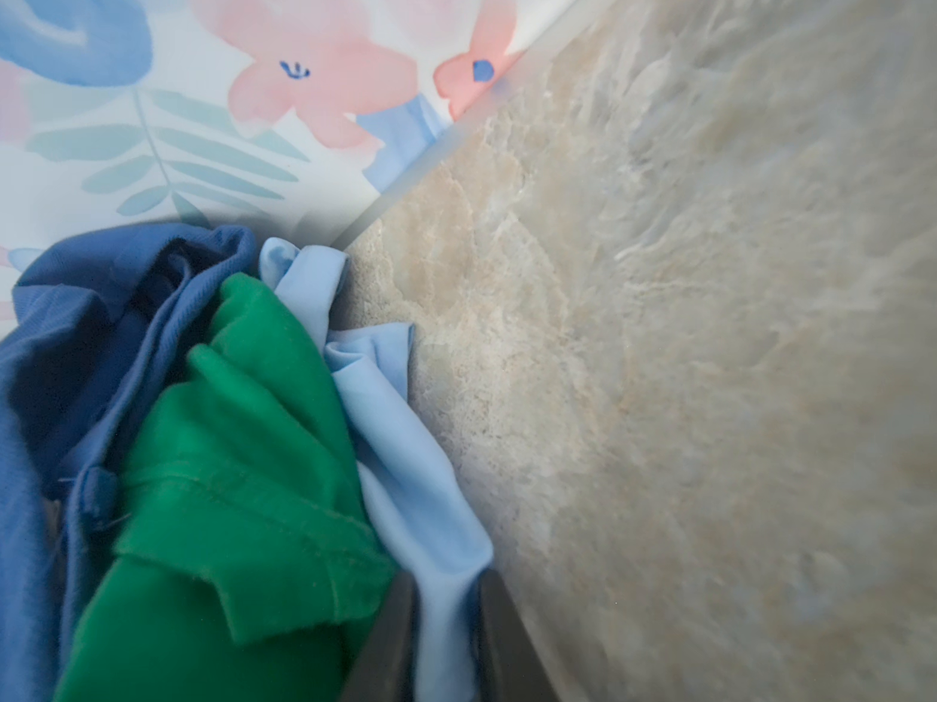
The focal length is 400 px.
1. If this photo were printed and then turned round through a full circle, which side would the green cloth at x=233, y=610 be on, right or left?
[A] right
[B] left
B
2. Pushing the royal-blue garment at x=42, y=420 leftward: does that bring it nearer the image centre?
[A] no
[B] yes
A
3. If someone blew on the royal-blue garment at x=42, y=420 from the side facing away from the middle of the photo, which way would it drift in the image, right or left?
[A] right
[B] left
A
